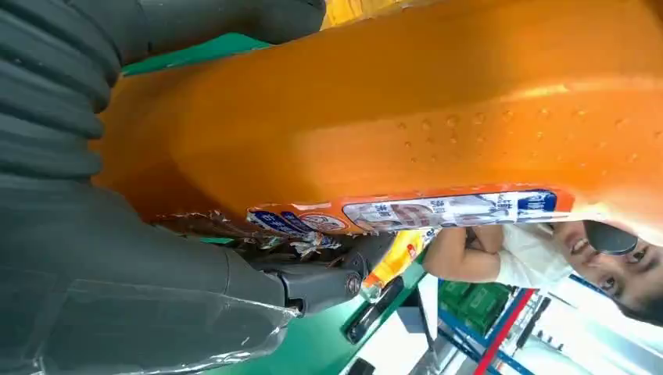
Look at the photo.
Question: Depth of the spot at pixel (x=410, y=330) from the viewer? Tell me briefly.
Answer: It's about 0.956 meters away.

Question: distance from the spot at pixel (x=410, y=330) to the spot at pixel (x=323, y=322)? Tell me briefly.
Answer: Close to 0.476 meters.

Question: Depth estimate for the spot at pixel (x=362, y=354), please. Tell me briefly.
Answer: 0.792 meters.

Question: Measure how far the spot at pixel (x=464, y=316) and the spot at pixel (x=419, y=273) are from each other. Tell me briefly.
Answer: approx 2.206 meters

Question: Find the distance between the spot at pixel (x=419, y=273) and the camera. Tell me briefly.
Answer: Approximately 0.809 meters.

